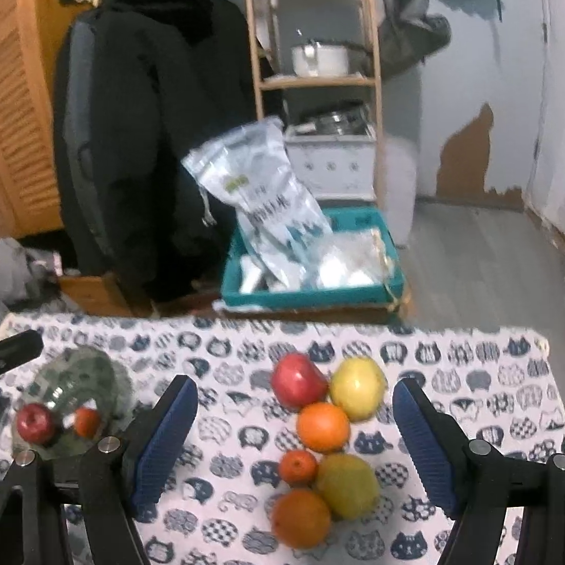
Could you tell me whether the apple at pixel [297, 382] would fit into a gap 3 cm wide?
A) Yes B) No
B
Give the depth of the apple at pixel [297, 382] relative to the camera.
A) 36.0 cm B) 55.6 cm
A
